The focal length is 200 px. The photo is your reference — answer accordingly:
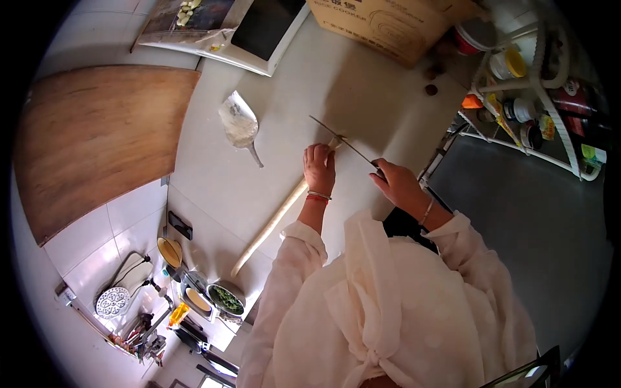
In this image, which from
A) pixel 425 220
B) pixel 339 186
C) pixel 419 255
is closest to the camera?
pixel 419 255

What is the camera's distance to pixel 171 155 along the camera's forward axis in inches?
24.30

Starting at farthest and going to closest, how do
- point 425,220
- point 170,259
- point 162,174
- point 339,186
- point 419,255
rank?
point 170,259 → point 162,174 → point 339,186 → point 425,220 → point 419,255

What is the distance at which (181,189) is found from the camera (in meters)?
0.692

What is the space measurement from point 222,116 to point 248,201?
11.10 inches

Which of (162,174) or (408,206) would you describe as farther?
(162,174)

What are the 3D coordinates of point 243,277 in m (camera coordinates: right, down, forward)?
(-0.325, 0.370, 0.793)

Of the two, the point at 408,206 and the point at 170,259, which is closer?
the point at 408,206

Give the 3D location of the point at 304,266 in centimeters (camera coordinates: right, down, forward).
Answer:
(-2.3, 14.3, 38.1)

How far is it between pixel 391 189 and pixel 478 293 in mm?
254

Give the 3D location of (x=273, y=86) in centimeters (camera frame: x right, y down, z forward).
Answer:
(-11.5, -29.1, 46.9)

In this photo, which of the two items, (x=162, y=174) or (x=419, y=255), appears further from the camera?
(x=162, y=174)

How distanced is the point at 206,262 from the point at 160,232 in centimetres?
30.1

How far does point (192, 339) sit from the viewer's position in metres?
1.299

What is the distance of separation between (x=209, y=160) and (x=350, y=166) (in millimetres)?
463

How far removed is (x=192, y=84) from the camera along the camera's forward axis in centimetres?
51.1

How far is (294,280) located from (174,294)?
5.007 feet

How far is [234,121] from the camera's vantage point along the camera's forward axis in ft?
1.739

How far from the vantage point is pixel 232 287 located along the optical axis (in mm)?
856

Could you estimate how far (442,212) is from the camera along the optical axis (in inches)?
13.06

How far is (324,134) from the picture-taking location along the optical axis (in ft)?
1.589

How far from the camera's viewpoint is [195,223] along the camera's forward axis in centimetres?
73.8

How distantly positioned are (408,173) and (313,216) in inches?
9.11
